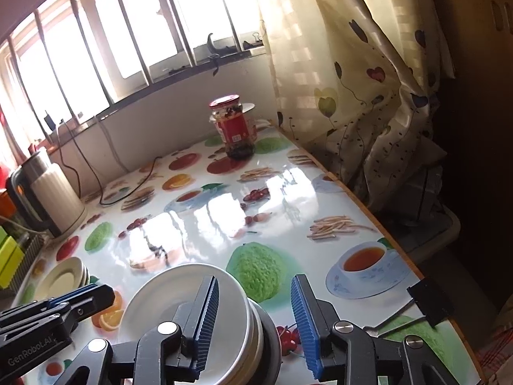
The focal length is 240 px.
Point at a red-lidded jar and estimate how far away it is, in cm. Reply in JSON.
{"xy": [228, 116], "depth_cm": 45.2}
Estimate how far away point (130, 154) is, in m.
0.680
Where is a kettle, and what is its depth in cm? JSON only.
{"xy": [60, 211], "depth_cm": 47.8}
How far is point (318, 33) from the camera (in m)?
0.401
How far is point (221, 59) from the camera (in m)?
0.582
